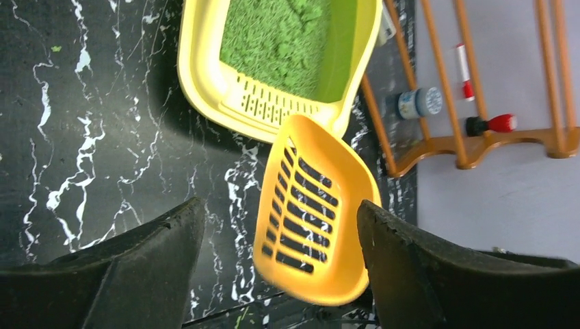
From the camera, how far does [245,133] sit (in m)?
0.376

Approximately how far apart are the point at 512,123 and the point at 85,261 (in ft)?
2.180

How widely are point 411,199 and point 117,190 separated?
2.164 ft

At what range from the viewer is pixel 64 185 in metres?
0.331

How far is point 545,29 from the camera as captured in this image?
44.6cm

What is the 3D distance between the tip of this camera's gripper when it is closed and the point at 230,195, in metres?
0.315

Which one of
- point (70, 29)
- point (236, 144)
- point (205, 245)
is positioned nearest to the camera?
point (70, 29)

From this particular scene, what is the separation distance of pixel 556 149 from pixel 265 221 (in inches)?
22.76

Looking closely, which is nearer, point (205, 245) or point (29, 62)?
point (29, 62)

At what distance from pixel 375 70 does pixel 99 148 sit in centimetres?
55.8

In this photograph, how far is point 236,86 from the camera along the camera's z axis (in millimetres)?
360

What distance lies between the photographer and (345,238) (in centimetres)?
21.8

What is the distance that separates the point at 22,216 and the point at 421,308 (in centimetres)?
39.1

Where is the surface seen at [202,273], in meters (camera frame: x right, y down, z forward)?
(-0.119, 0.154, 0.427)

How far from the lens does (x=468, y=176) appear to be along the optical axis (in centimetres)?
69.6

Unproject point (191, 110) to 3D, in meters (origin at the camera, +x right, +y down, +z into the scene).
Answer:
(-0.131, -0.081, 0.417)

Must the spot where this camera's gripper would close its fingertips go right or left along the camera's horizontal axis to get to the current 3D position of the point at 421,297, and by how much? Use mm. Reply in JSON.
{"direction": "right", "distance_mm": 39}

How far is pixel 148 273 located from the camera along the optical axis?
0.087 meters

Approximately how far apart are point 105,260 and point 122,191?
33.4 centimetres

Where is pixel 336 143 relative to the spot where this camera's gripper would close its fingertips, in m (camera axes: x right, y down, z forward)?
(0.039, -0.035, 0.060)

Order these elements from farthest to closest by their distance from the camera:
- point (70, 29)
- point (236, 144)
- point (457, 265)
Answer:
point (236, 144)
point (70, 29)
point (457, 265)

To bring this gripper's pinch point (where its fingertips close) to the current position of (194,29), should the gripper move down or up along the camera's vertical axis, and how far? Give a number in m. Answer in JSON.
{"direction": "up", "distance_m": 0.170}

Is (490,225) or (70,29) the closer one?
(70,29)

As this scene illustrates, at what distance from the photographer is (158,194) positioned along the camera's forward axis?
391 millimetres

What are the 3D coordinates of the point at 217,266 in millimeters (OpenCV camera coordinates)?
(-101, 147, 440)

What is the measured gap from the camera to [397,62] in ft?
2.307

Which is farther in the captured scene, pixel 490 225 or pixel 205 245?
pixel 490 225
